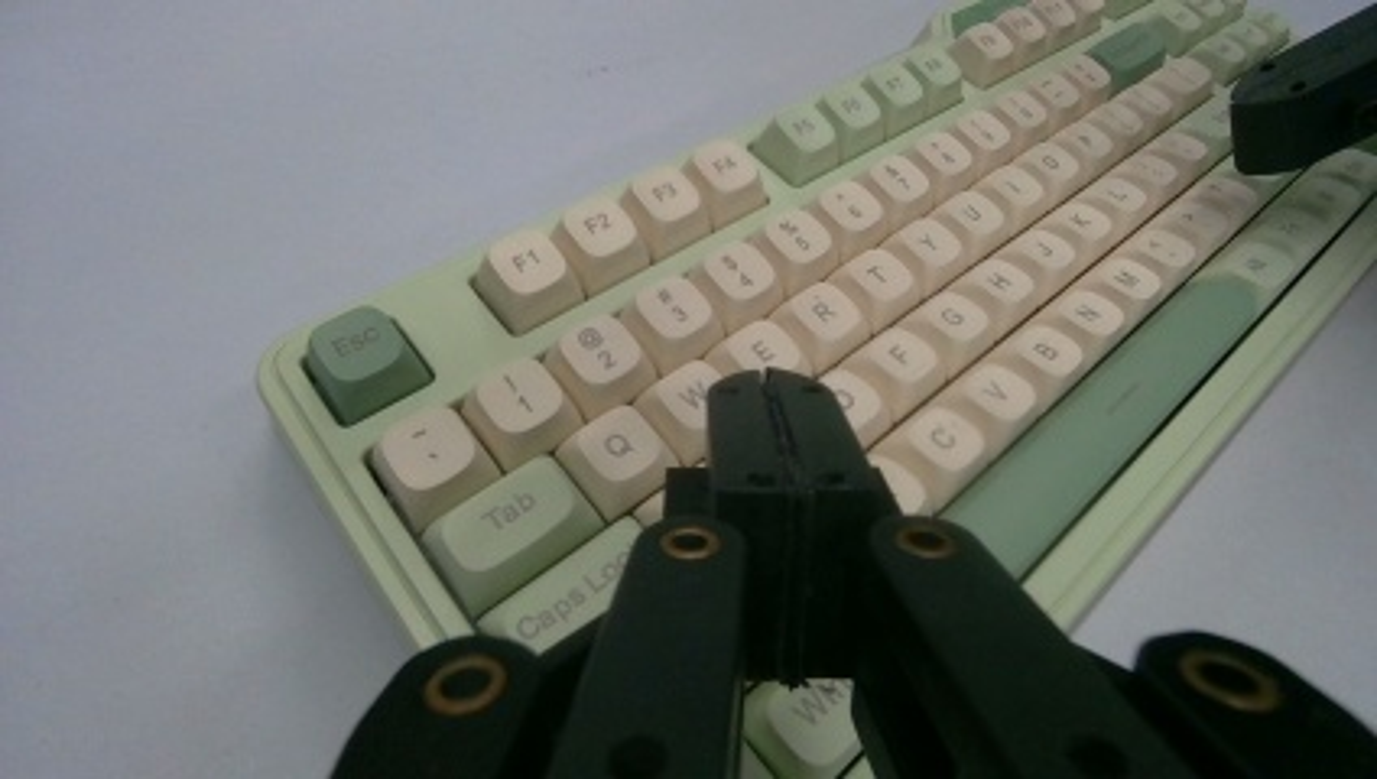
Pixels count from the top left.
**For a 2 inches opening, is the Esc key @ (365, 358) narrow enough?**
yes

